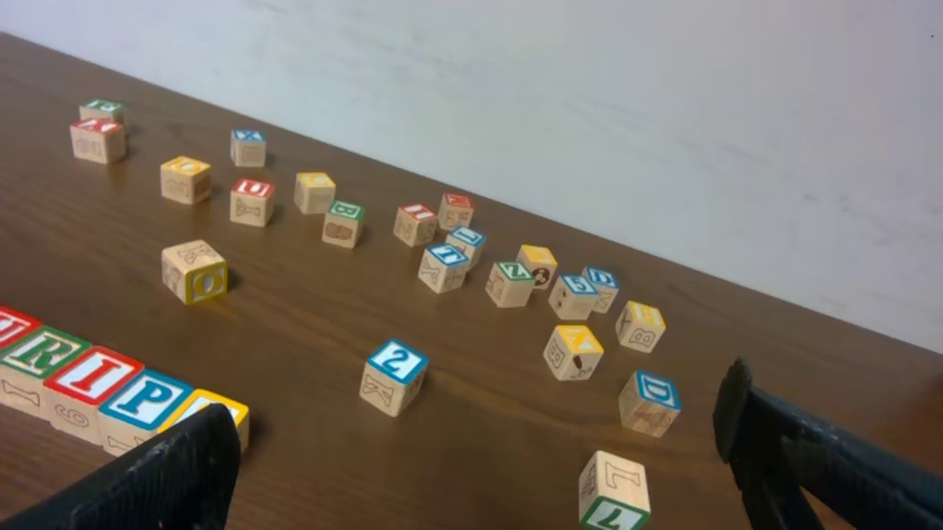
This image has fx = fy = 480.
Operator: How far does the hand have to reach forward to get level with the yellow-faced cube seen at [195, 267] in cm? Tell me briefly.
Robot: 21.4 cm or so.
Operator: would 40 cm of forward travel leave the gripper short of the blue-edged cube seen at [650, 402]
Write 1 for yes and 0 for no.
Robot: 0
Operator: Find the left/right offset of the blue-edged cube seen at [650, 402] relative to the tips of the gripper. [cm] Tell me briefly.
Robot: 12.5 cm to the right, more or less.
